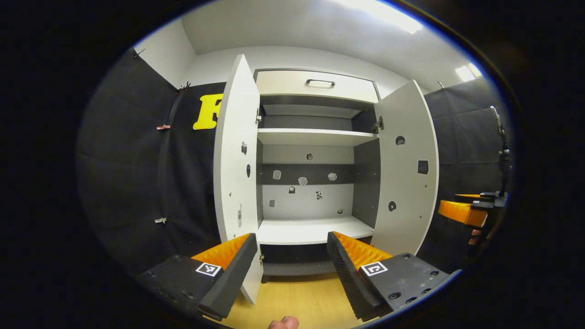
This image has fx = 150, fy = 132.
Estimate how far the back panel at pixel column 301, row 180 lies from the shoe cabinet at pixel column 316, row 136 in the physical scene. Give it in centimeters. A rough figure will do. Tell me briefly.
Somewhere around 31 cm.
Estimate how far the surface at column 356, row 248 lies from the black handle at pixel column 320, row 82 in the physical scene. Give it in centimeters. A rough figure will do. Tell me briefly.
Somewhere around 61 cm.
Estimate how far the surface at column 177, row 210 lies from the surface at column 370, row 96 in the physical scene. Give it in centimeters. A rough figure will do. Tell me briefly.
Somewhere around 136 cm.
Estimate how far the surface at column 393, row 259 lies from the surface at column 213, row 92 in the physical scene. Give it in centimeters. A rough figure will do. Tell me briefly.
Somewhere around 119 cm.
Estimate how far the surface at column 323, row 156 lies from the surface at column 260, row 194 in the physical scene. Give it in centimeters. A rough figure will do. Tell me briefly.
Somewhere around 40 cm.
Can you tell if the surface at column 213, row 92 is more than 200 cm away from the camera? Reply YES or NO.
NO
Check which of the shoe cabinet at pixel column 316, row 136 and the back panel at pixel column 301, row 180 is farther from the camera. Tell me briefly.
The back panel is the farther one.
